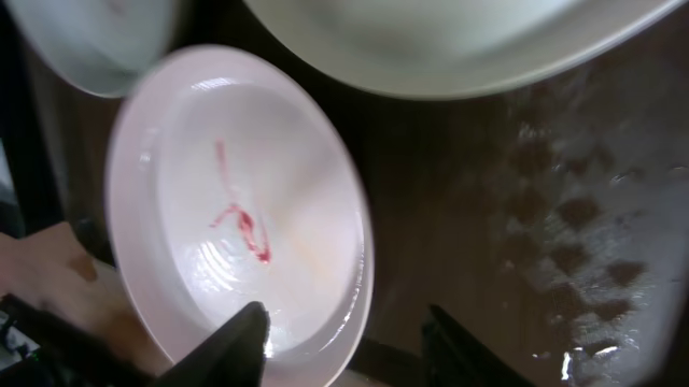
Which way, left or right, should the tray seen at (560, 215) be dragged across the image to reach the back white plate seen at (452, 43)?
Left
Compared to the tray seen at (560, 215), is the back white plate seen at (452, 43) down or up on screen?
Up
